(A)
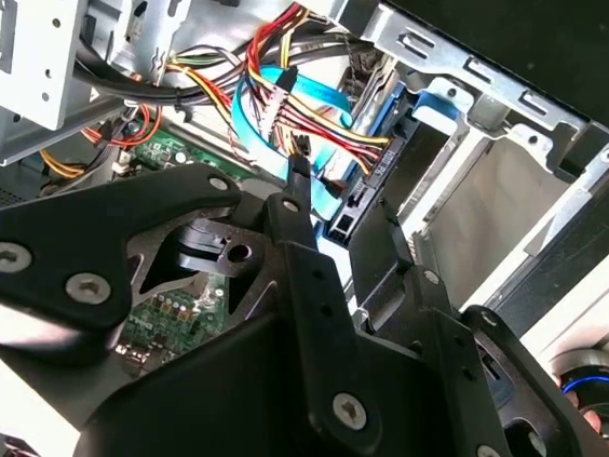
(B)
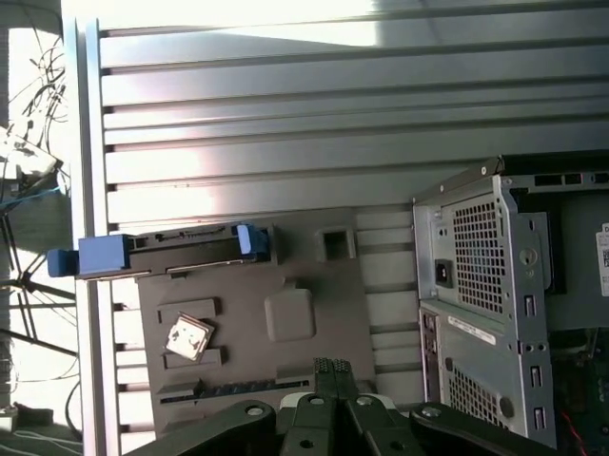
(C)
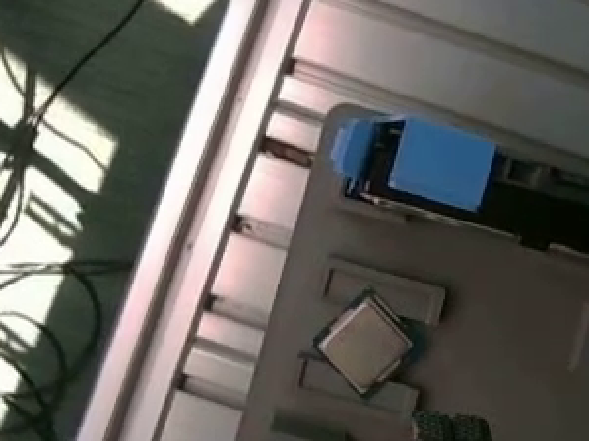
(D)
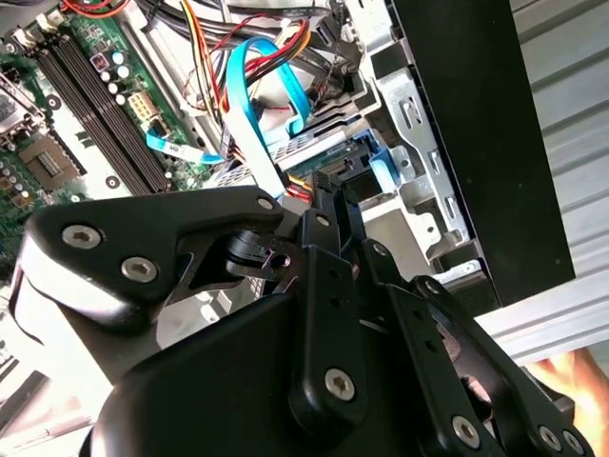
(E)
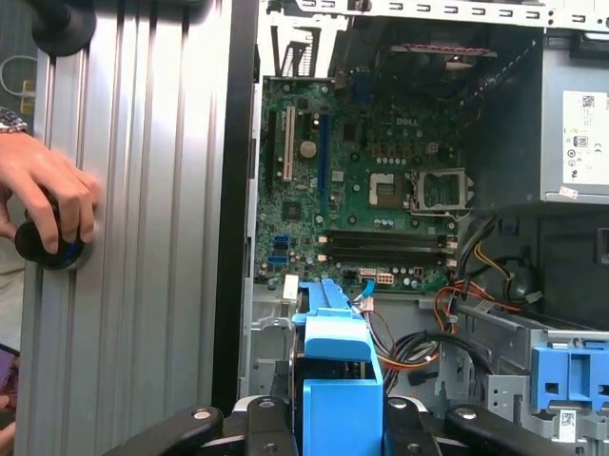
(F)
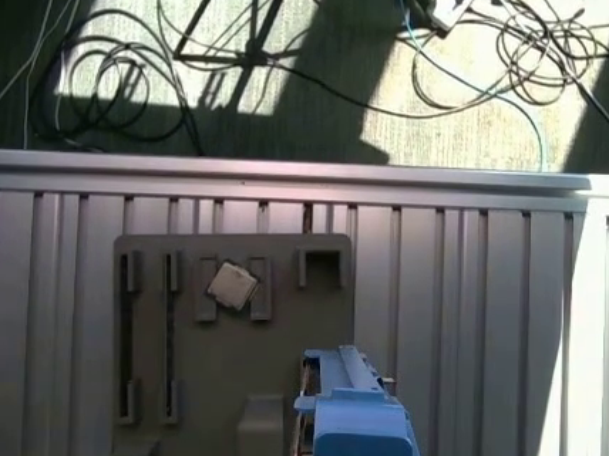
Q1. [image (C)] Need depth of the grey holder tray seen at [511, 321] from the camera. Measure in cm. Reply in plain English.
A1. That's 36.2 centimetres.

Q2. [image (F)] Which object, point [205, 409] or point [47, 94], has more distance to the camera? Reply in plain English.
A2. The more distant is point [47, 94].

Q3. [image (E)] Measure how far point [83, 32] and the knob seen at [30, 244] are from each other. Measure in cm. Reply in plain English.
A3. I'd say 26.4 centimetres.

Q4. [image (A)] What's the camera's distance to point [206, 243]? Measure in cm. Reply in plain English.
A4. 10.6 centimetres, roughly.

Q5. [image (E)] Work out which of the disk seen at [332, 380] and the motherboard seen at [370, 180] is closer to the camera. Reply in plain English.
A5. It looks like the disk is nearer.

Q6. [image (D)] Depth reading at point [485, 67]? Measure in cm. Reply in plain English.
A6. Roughly 13.2 centimetres from the viewpoint.

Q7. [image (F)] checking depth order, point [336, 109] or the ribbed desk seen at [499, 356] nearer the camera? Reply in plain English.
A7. Closer: the ribbed desk seen at [499, 356]

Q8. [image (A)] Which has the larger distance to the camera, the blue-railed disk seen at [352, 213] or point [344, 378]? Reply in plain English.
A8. My answer is the blue-railed disk seen at [352, 213].

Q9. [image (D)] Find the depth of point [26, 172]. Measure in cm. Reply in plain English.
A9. That's 31.9 centimetres.

